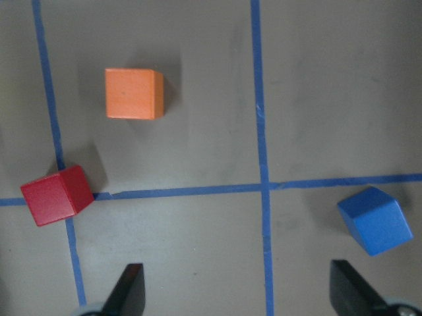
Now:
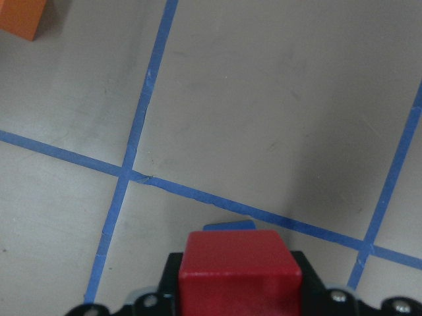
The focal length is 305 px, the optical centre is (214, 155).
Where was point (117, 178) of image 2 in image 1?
[260, 192]
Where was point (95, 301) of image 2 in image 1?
[273, 286]
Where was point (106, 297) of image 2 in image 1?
[281, 281]
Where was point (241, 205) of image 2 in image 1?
[360, 178]
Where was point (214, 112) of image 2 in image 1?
[317, 116]
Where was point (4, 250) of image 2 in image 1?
[195, 274]
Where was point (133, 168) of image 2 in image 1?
[270, 181]
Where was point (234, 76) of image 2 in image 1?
[323, 84]
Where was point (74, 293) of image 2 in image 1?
[256, 286]
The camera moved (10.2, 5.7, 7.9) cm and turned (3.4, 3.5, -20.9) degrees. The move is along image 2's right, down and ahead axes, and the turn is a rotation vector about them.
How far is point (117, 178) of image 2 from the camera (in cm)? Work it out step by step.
Match in image 1: (260, 192)
Lens distortion: small
With the camera's turn undone = (260, 192) rotated by (-3.4, -3.5, 20.9) degrees = (222, 221)
Parallax in x = 222 − 117 = 105 px
Pixels from centre = 222 − 214 = 8 px
Depth = (focal length × move right − pixels from centre × move ahead) ÷ parallax = (305 × 10.2 − 8 × 7.9) ÷ 105 = (3111 − 63.2) ÷ 105 = 3047.8 ÷ 105 = 29.0 cm
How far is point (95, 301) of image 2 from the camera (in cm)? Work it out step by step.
Match in image 1: (273, 286)
Lens distortion: small
With the camera's turn undone = (273, 286) rotated by (-3.4, -3.5, 20.9) degrees = (201, 316)
Parallax in x = 201 − 95 = 106 px
Pixels from centre = 201 − 214 = -13 px
Depth = (focal length × move right − pixels from centre × move ahead) ÷ parallax = (305 × 10.2 − (-13) × 7.9) ÷ 106 = (3111 − (-102.7)) ÷ 106 = 3213.7 ÷ 106 = 30.3 cm
